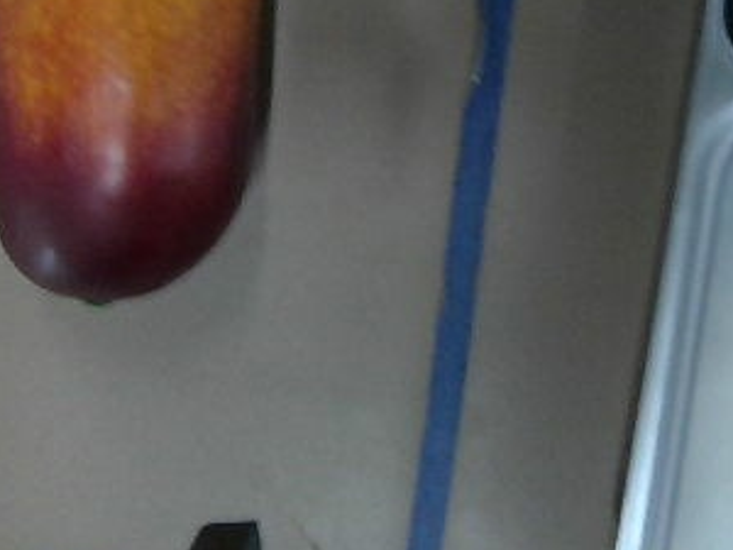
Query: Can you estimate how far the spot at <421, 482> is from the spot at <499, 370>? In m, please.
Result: Roughly 0.040 m in a straight line.
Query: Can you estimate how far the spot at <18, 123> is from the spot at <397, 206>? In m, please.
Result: Roughly 0.099 m in a straight line.
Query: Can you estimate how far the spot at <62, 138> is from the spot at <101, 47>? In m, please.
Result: Roughly 0.022 m in a straight line.
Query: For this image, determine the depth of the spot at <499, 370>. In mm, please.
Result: Its depth is about 319 mm.
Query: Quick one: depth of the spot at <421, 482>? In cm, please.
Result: It's 32.9 cm away.
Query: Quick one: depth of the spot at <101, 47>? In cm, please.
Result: It's 25.7 cm away.
